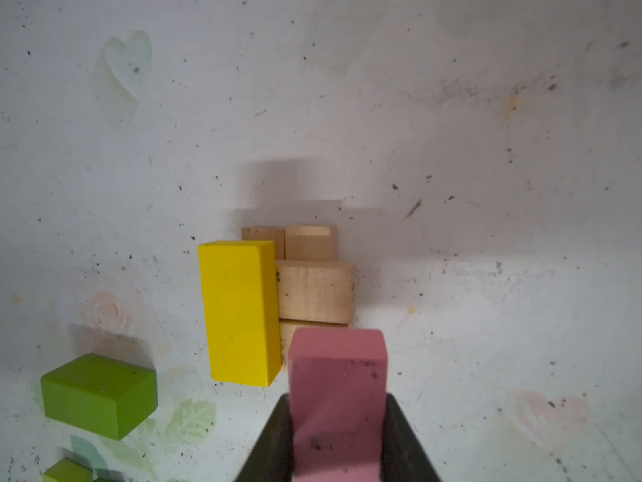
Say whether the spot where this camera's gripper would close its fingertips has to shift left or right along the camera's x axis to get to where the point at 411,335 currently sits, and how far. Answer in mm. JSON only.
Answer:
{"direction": "right", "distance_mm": 45}

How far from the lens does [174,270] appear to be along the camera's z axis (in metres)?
0.18

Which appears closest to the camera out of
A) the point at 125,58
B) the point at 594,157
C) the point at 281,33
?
the point at 594,157

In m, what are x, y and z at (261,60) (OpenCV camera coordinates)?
(-0.030, -0.088, 0.148)

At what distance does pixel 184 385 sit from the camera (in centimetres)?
19.0

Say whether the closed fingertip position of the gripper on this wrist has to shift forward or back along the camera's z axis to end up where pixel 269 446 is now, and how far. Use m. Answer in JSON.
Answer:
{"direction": "back", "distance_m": 0.024}

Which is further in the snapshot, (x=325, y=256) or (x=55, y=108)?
(x=55, y=108)

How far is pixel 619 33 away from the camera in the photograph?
10.6 cm

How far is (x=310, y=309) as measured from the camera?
0.13 metres

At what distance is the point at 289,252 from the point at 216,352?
0.181ft

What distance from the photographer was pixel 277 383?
17.0cm

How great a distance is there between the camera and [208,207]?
0.17 metres

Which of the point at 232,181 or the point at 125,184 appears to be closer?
the point at 232,181

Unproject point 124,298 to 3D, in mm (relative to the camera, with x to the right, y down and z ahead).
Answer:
(-135, 38, 194)

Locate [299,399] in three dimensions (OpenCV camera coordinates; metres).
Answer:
(-0.006, 0.044, 0.078)

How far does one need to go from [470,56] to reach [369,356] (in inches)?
5.09

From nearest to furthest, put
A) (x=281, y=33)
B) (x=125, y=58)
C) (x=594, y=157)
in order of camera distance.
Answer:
(x=594, y=157)
(x=281, y=33)
(x=125, y=58)

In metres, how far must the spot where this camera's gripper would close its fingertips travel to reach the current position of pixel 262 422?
0.11

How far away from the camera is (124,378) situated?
0.19 metres

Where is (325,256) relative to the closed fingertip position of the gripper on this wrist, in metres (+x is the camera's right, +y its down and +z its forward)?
(-0.002, -0.047, 0.044)

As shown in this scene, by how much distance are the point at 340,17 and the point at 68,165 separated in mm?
192

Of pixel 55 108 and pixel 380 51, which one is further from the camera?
pixel 55 108

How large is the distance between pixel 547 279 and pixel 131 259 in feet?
0.80

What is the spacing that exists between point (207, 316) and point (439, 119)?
137mm

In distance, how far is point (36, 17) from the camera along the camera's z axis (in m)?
0.18

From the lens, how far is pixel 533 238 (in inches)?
4.80

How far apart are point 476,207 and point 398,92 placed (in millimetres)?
64
